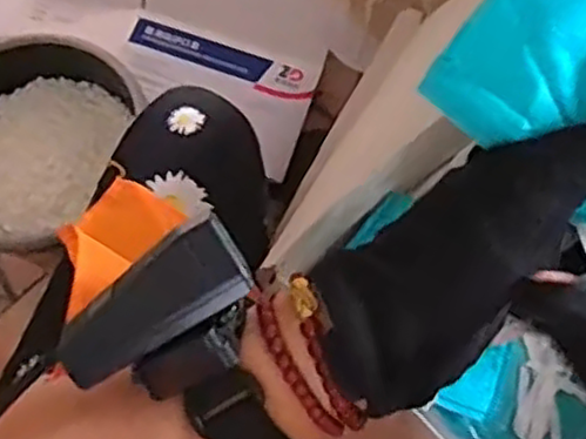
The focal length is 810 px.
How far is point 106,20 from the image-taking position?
3.648ft

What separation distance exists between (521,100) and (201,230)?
0.132m

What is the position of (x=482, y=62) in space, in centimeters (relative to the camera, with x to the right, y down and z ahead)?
(7.4, -6.1, 31.0)

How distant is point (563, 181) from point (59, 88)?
76.2 centimetres

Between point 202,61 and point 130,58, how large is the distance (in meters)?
0.092

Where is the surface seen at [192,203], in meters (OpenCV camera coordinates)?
(-0.068, -0.011, 0.553)

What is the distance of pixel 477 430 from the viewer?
1.492 ft

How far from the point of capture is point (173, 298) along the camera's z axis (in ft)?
0.929

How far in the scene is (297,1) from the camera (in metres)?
1.034

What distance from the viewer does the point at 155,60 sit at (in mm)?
1067

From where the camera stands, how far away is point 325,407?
30.1cm

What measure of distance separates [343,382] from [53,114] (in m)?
0.710

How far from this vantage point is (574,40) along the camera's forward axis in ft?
1.012

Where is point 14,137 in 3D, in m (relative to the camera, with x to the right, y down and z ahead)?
(-0.305, -0.090, 0.908)

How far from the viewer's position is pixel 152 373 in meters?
0.284

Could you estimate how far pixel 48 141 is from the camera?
2.955ft

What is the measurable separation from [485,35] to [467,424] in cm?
23.8

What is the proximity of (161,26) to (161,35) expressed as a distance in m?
0.013
